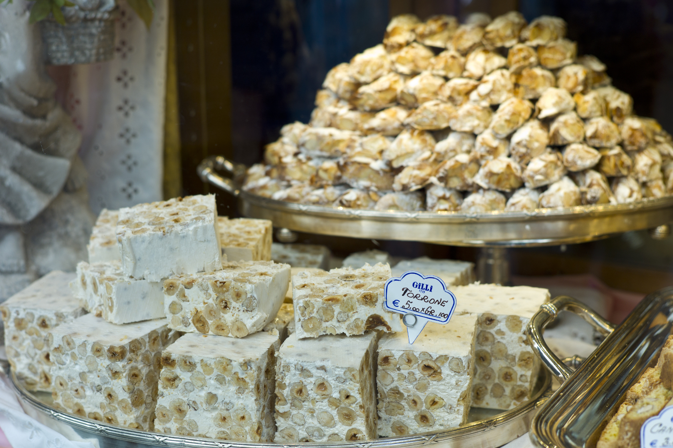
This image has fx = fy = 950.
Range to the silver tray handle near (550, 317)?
The silver tray handle near (550, 317) sits about 73.6 centimeters away.
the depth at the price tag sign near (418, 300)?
The camera is 69.3 centimeters from the price tag sign near (418, 300).
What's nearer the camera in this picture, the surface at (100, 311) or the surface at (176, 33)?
Pretty sure it's the surface at (100, 311).
